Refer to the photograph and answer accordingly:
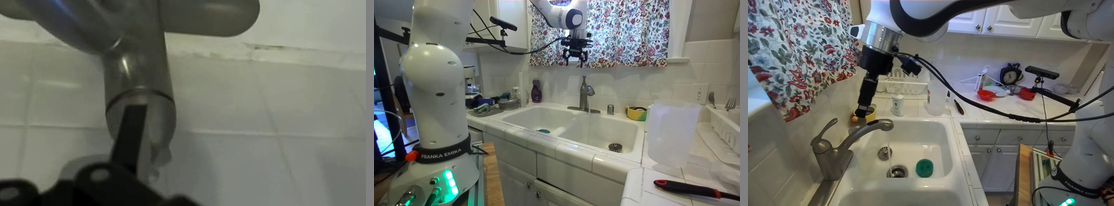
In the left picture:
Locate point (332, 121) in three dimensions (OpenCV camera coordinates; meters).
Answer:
(0.149, 0.018, 0.514)

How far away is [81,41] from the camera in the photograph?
1.018 ft

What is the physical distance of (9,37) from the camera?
496 mm

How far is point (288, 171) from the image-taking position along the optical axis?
45.2cm

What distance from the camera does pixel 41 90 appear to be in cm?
46.0

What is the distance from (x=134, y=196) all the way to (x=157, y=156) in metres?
0.235

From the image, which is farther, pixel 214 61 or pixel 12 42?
pixel 214 61

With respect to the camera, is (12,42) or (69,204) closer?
(69,204)

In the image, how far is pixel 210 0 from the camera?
1.614 ft

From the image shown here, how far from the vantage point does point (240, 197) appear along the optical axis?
0.421 m

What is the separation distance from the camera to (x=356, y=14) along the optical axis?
540 mm

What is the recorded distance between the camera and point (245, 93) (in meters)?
0.516

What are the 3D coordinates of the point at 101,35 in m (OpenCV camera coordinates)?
(-0.050, -0.042, 0.314)

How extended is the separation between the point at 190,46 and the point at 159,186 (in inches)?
6.93

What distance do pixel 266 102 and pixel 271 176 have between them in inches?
3.74

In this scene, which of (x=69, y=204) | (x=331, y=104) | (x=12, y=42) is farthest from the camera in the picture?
(x=331, y=104)

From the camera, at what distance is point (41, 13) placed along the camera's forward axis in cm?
26.5

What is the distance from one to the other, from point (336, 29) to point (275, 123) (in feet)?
0.448

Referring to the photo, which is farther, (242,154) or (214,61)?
(214,61)

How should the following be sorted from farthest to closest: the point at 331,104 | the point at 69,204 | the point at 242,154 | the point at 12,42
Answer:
the point at 331,104 > the point at 12,42 > the point at 242,154 > the point at 69,204

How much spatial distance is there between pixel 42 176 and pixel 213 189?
5.25 inches

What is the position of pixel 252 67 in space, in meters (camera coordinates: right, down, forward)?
(0.075, -0.039, 0.552)

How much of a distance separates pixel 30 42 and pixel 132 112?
38.7cm
